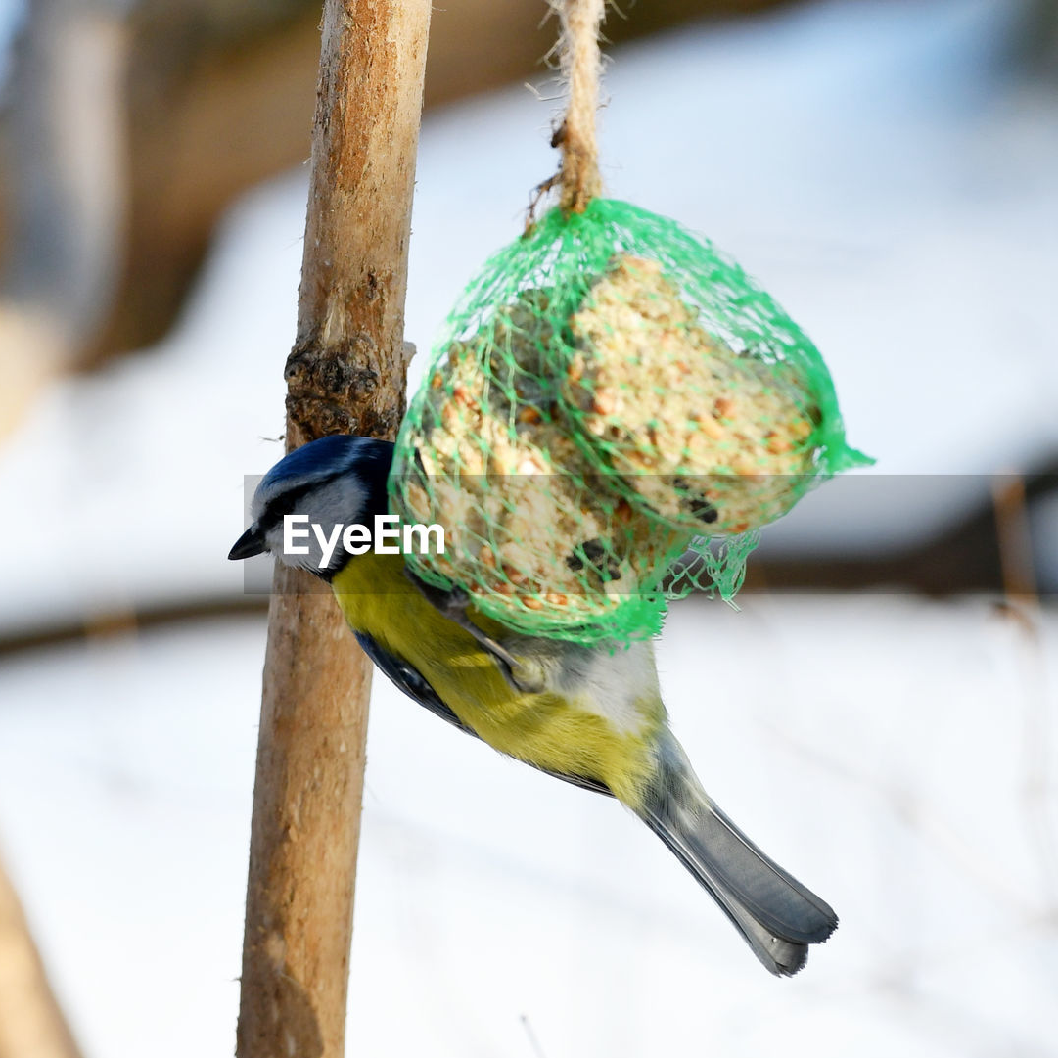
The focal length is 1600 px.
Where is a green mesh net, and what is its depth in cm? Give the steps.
Pixel: (611, 428)
Opposite edges: (438, 586), (758, 289)
Apparent span = sqrt((758 - 438)^2 + (586 - 289)^2) = 437 px
Real span: about 6.5 cm
Depth = focal length * real span / apparent span = 1600 * 6.5 / 437 = 23.8 cm
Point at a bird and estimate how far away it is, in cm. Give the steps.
Pixel: (525, 691)
Opposite edges: (269, 476), (825, 937)
Apparent span = sqrt((825 - 269)^2 + (937 - 476)^2) = 722 px
Real span: about 12.5 cm
Depth = focal length * real span / apparent span = 1600 * 12.5 / 722 = 27.7 cm
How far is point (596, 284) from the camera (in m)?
0.238
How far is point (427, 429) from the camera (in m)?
0.241
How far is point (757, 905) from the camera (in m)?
0.274
